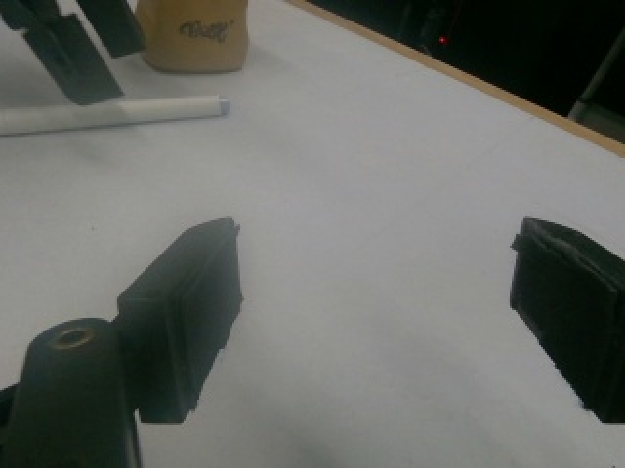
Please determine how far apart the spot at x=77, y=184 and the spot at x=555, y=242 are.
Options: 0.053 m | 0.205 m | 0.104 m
0.205 m
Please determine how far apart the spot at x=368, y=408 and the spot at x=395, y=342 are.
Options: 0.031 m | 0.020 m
0.031 m
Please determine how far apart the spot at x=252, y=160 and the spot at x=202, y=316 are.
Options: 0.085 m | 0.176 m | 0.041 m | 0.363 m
0.176 m
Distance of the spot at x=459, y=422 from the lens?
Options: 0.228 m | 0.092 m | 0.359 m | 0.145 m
0.145 m
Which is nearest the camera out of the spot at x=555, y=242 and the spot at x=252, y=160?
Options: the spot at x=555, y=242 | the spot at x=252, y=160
the spot at x=555, y=242
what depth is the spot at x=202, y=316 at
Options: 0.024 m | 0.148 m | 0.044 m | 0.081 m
0.081 m
